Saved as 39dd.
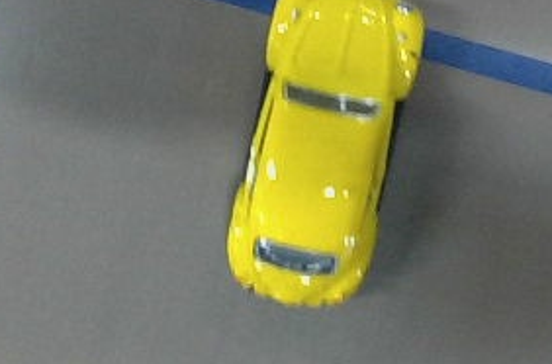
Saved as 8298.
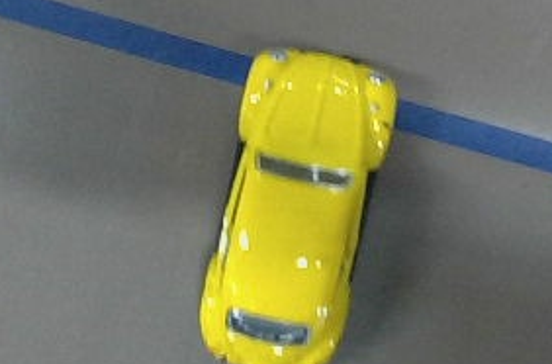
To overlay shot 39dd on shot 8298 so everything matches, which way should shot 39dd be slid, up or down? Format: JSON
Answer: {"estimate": "down"}
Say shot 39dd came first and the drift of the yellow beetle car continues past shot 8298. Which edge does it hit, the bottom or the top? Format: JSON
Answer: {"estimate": "the bottom"}
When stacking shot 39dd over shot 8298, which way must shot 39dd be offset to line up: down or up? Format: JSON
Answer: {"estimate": "down"}
